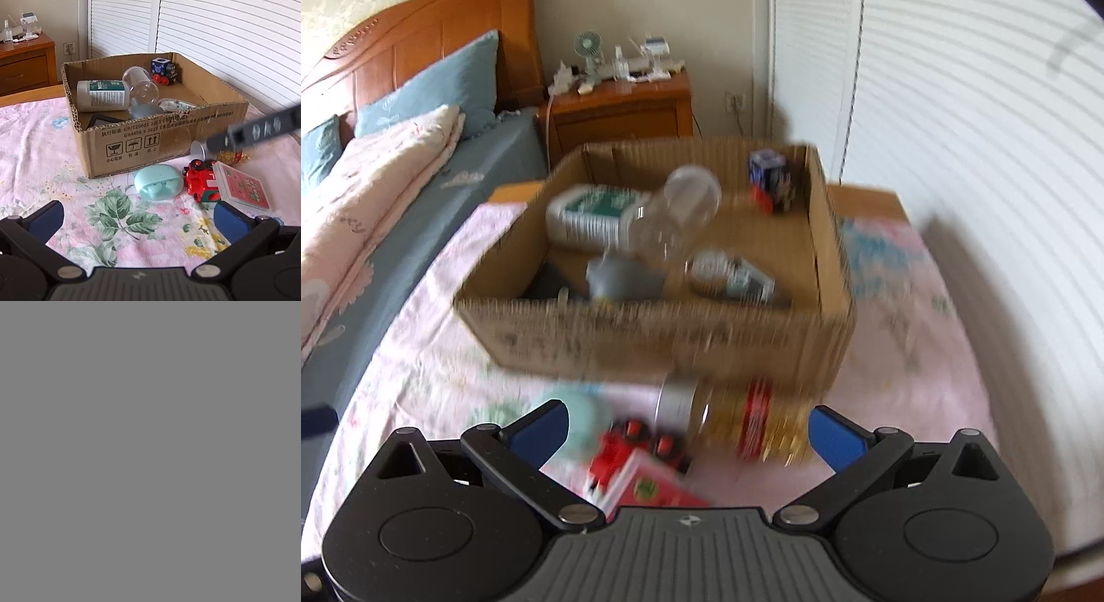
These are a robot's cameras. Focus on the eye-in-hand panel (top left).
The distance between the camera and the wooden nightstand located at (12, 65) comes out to 38.6 inches.
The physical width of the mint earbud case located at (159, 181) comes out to 2.3 inches.
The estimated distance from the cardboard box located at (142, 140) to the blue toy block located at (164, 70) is 9.6 inches.
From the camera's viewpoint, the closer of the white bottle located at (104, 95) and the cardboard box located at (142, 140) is the cardboard box.
